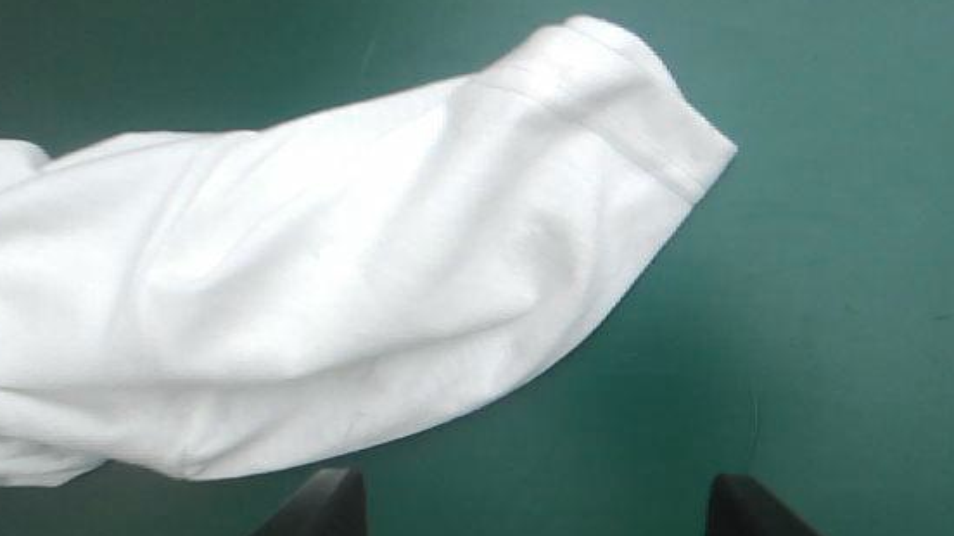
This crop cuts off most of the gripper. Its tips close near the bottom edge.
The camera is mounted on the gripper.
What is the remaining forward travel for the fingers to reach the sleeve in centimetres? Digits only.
11.4
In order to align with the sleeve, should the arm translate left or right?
left
